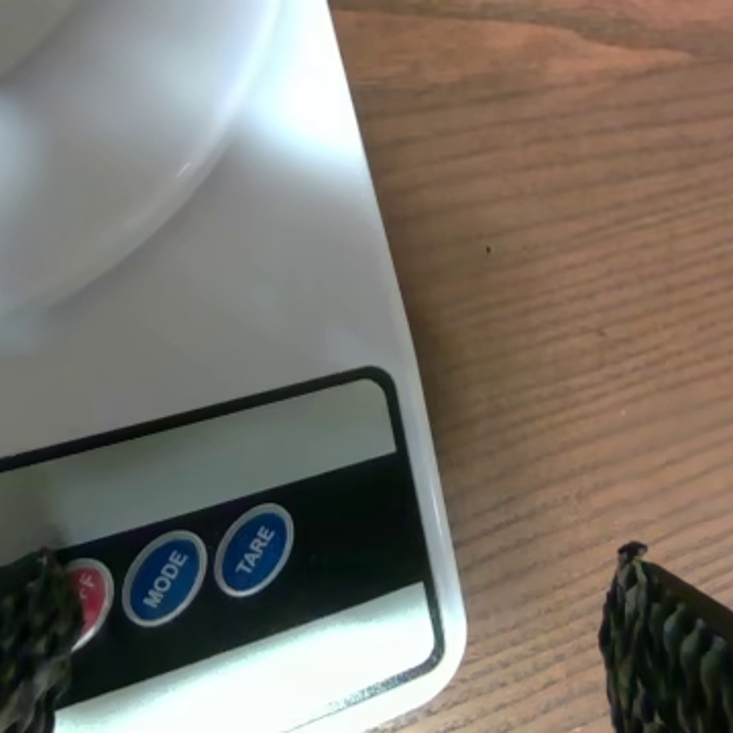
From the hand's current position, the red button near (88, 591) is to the left.
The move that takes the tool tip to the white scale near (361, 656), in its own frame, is 0.1 inches right, 0.8 inches down and 0.3 inches forward.
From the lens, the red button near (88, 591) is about 3.8 inches away.
